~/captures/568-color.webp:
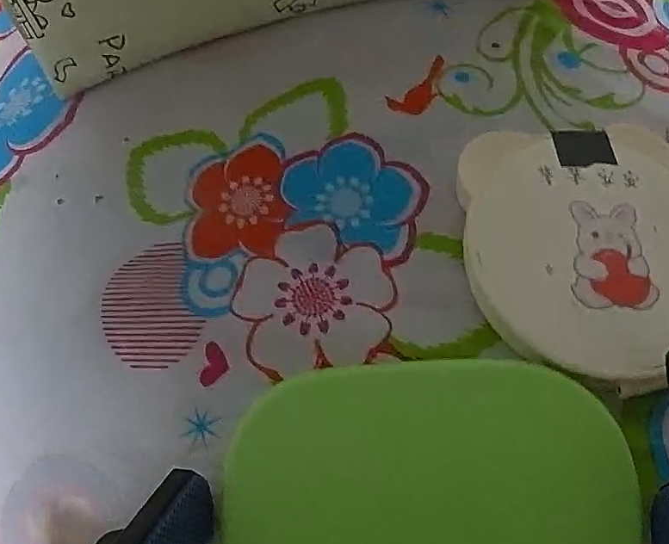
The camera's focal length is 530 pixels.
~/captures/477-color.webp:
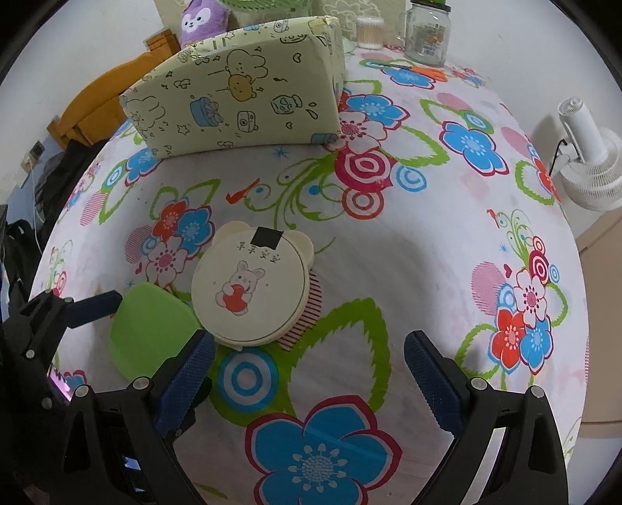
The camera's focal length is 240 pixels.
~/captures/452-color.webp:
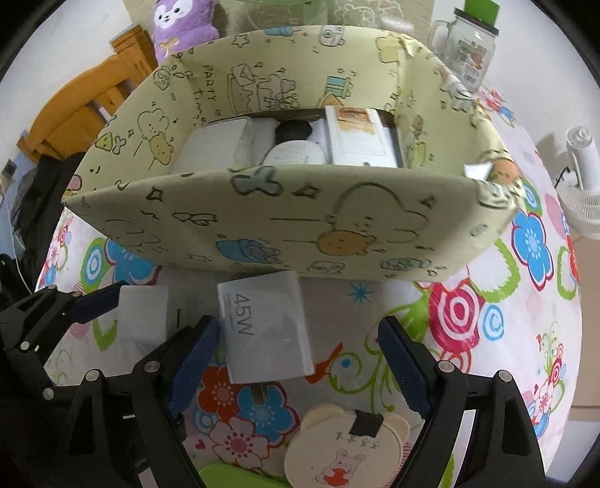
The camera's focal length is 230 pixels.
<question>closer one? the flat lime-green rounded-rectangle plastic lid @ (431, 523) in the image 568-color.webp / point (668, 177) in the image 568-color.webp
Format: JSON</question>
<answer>{"estimate": "flat lime-green rounded-rectangle plastic lid @ (431, 523) in the image 568-color.webp"}</answer>
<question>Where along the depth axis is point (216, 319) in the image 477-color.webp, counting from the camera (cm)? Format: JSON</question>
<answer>{"estimate_cm": 12.8}</answer>
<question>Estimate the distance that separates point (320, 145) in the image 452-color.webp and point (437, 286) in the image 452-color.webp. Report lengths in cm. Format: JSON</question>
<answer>{"estimate_cm": 13.9}</answer>
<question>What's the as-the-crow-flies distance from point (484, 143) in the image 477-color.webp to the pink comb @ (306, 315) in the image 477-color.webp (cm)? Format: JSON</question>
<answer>{"estimate_cm": 25.1}</answer>
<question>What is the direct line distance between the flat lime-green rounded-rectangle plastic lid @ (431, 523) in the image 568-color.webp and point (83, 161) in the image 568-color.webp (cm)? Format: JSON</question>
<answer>{"estimate_cm": 16.1}</answer>
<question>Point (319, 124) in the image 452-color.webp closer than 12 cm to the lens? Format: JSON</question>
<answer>{"estimate": false}</answer>
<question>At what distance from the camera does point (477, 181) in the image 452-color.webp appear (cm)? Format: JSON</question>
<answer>{"estimate_cm": 4.6}</answer>
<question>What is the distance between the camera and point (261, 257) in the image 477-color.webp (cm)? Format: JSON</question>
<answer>{"estimate_cm": 14.0}</answer>
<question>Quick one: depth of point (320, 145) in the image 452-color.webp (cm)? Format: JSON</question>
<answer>{"estimate_cm": 17.0}</answer>
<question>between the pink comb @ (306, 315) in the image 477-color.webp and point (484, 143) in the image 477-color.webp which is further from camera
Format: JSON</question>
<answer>{"estimate": "point (484, 143) in the image 477-color.webp"}</answer>
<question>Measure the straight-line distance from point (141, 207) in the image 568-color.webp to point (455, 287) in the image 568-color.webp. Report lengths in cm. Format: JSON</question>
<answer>{"estimate_cm": 9.7}</answer>
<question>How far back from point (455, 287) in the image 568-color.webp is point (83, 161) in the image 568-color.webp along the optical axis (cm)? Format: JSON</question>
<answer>{"estimate_cm": 4.3}</answer>
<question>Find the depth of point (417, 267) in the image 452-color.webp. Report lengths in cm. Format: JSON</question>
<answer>{"estimate_cm": 9.7}</answer>
